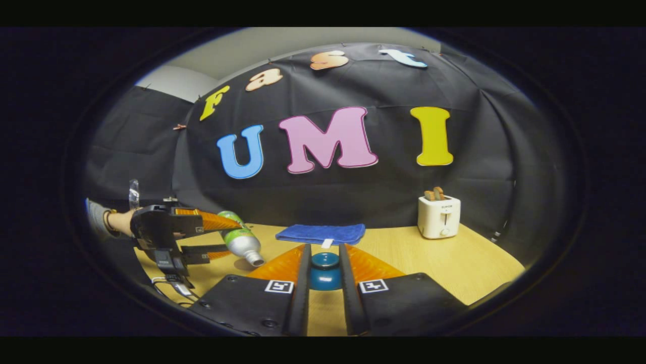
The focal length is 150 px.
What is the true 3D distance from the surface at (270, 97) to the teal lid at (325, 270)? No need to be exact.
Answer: About 709 mm.
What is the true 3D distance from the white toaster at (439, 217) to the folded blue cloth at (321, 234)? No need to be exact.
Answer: About 431 mm.
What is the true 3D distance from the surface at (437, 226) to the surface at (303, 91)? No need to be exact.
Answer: About 704 mm.
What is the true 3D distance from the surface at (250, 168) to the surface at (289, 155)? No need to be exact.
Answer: About 229 mm.
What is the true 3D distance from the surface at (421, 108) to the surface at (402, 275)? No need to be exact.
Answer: About 540 mm.
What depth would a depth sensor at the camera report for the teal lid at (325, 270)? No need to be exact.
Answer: About 113 mm.
